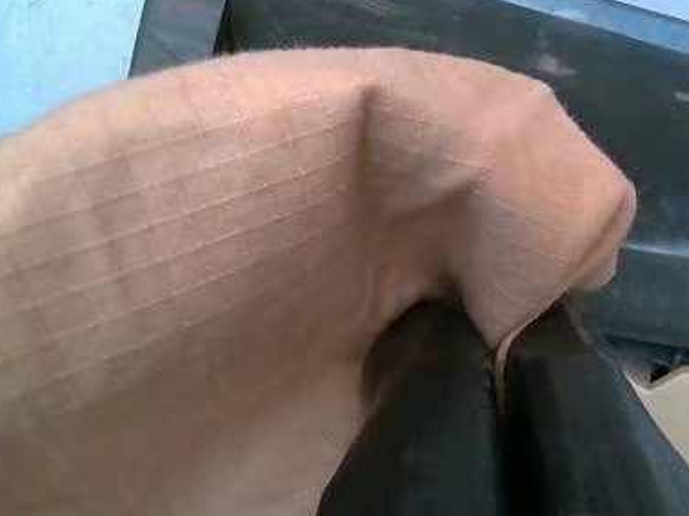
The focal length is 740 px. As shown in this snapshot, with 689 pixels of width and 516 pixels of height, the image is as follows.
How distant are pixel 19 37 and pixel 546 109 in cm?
77.2

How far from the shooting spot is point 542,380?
66 mm

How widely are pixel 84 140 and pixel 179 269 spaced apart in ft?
0.045

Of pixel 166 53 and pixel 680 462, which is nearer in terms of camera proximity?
pixel 680 462

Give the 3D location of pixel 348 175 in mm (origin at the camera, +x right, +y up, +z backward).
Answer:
(1, 8, -74)

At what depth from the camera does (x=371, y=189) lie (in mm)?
77

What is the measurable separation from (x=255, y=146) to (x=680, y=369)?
14.16 inches

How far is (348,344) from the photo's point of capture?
3.48 inches

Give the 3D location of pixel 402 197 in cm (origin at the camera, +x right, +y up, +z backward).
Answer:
(0.6, 0.6, -7.7)

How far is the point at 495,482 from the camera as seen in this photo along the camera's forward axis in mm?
60

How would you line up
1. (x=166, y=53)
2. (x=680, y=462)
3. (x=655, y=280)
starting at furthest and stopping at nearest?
1. (x=166, y=53)
2. (x=655, y=280)
3. (x=680, y=462)

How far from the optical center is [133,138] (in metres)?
0.066

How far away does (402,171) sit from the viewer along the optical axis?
0.246ft

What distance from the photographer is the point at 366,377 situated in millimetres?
77

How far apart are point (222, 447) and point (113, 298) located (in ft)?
0.096

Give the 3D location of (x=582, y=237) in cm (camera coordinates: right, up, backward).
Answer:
(2.4, 0.2, -7.3)

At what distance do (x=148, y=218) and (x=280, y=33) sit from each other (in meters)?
0.405

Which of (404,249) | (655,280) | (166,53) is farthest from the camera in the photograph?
(166,53)

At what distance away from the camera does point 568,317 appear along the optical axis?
73 mm

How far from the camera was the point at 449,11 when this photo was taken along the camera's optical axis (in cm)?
41.1

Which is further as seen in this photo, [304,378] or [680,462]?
[304,378]

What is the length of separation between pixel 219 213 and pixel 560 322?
0.035 m

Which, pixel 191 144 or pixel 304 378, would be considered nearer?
pixel 191 144
